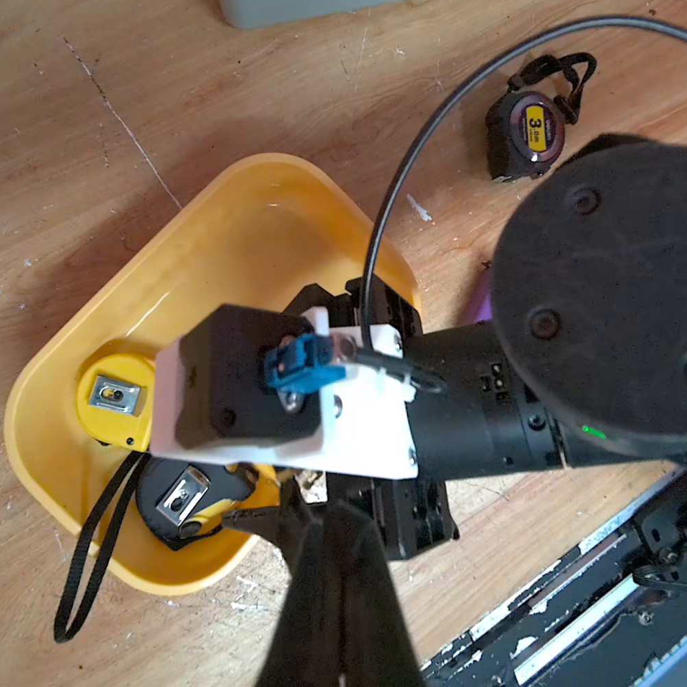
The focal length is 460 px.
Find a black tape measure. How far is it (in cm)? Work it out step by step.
Position in the image: (529, 118)
Edge pixels: (502, 97), (565, 128)
Size in pixels = √((565 − 502)² + (128 − 97)²) = 70 px
Real size ≈ 5.8 cm
Depth = focal length × real size / size in pixels = 460 × 5.8 / 70 = 38.1 cm
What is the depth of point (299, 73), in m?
0.374
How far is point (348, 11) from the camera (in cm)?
38.2
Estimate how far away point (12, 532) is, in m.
0.312
